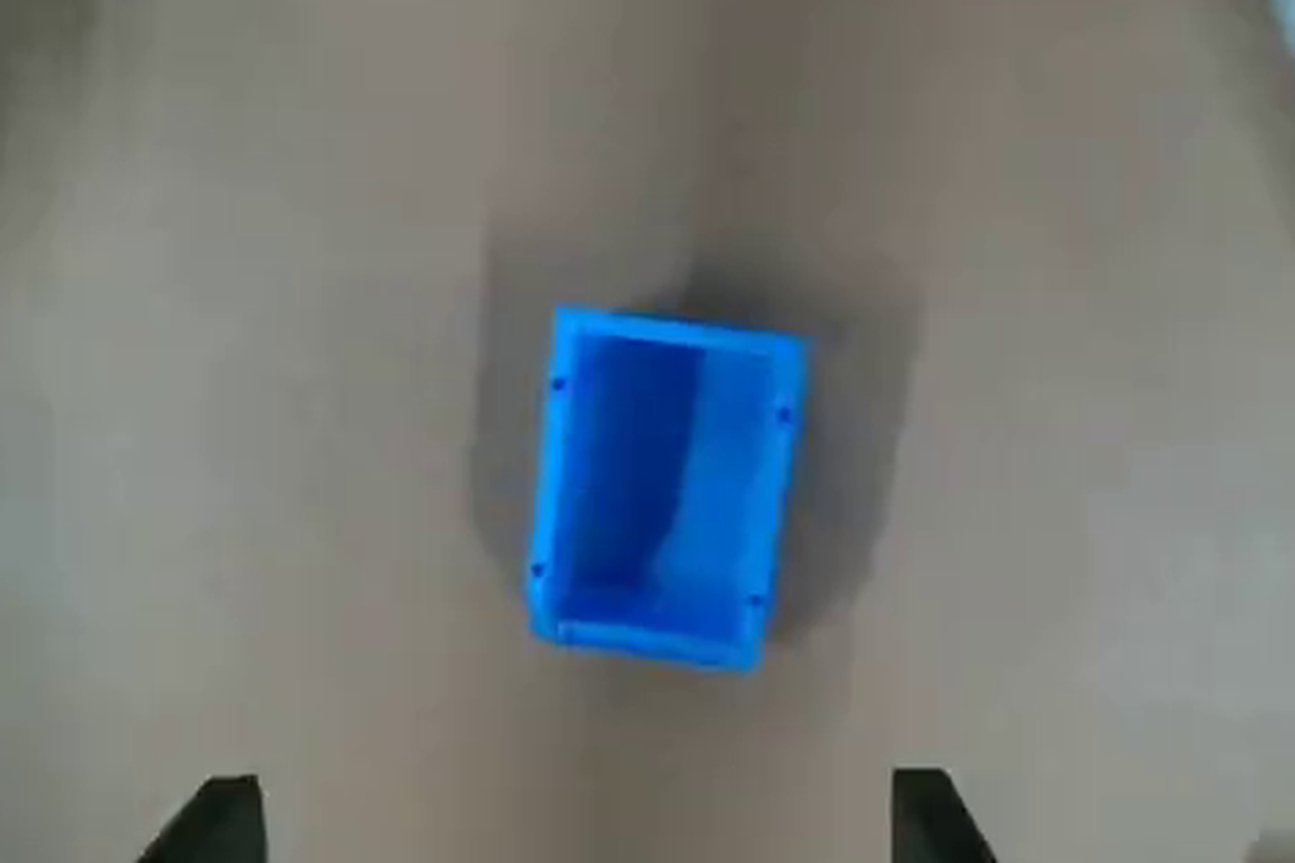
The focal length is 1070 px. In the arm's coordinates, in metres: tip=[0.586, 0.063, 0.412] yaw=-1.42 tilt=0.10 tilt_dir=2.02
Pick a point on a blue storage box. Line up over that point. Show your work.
Blue storage box: pixel (672, 416)
Where the gripper would land: (711, 398)
Gap right in the picture ≈ -0.020 m
Gap up in the picture ≈ -0.009 m
Picture right, in the arm's axes = (cos(yaw), sin(yaw)) = (cos(-1.42), sin(-1.42)) = (0.150, -0.989)
Picture up, in the arm's axes = (-sin(yaw), cos(yaw)) = (0.989, 0.150)
Move = gap right × picture right + gap up × picture up = -0.020 × (0.150, -0.989) + (-0.009) × (0.989, 0.150) = (-0.012, 0.018) m
Target = tip + move = (0.586, 0.063) + (-0.012, 0.018) = (0.574, 0.081) m
Distance to move = √((-0.012)² + 0.018²) = 0.022 m
Lined up before moving (within 0.02 m)? 0.022 ≥ 0.02, so no
